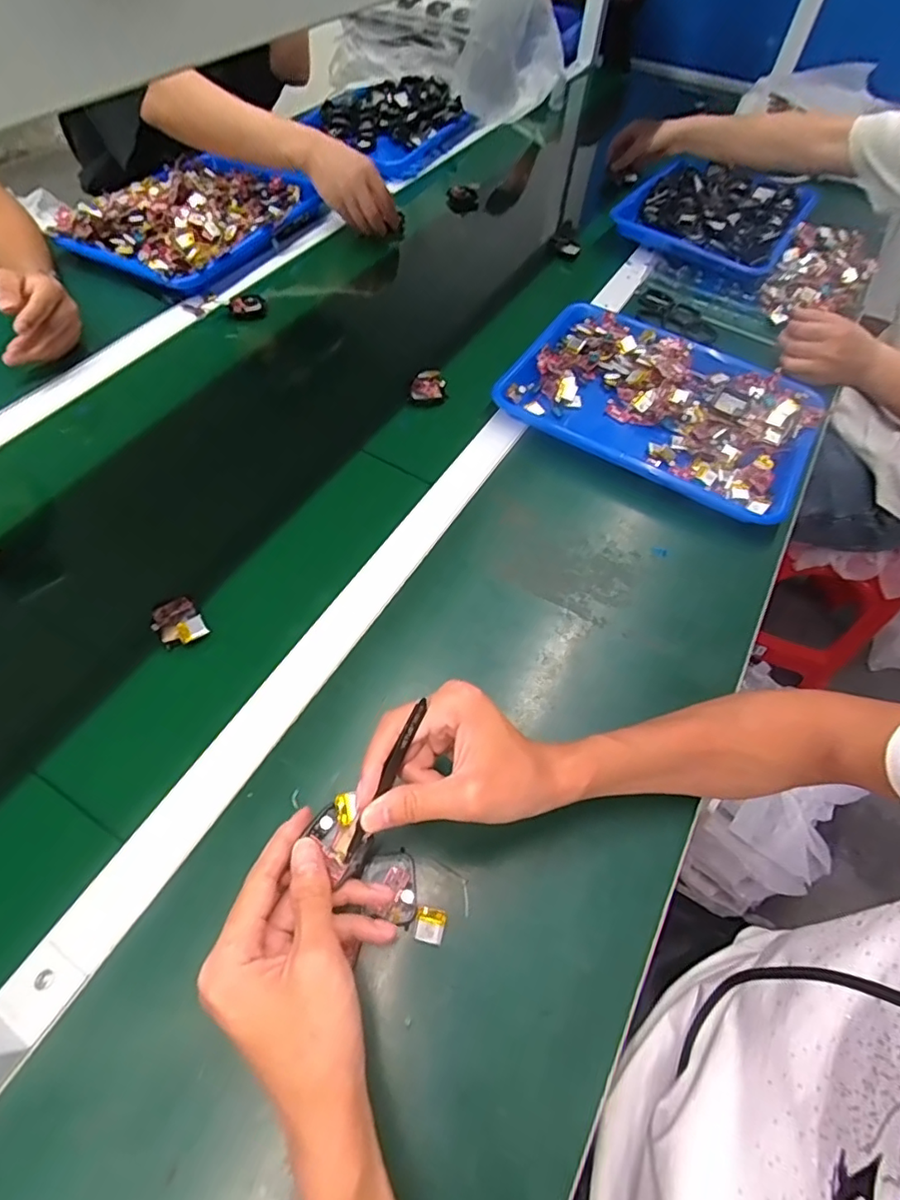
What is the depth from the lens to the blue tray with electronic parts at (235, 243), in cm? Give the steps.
Edge pixels: (93, 263), (306, 178)
True size across the view ≈ 33.0 cm
Size in pixels = √((306 - 93)² + (263 - 178)²) = 229 px
Focal length ≈ 570 px
Depth = focal length · true size / size in pixels = 570 · 33.0 / 229 = 82.1 cm
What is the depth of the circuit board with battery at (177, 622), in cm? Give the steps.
Edge pixels: (165, 602), (190, 645)
True size across the view ≈ 4.1 cm
Size in pixels = √((190 - 165)² + (645 - 602)²) = 50 px
Depth = focal length · true size / size in pixels = 570 · 4.1 / 50 = 46.7 cm
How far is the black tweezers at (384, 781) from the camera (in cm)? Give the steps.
Edge pixels: (424, 698), (346, 862)
True size across the view ≈ 10.7 cm
Size in pixels = √((424 - 346)² + (862 - 698)²) = 182 px
Depth = focal length · true size / size in pixels = 570 · 10.7 / 182 = 33.5 cm
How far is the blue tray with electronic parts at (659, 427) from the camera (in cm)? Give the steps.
Edge pixels: (520, 357), (806, 469)
True size across the view ≈ 35.8 cm
Size in pixels = √((806 - 520)² + (469 - 357)²) = 307 px
Depth = focal length · true size / size in pixels = 570 · 35.8 / 307 = 66.5 cm
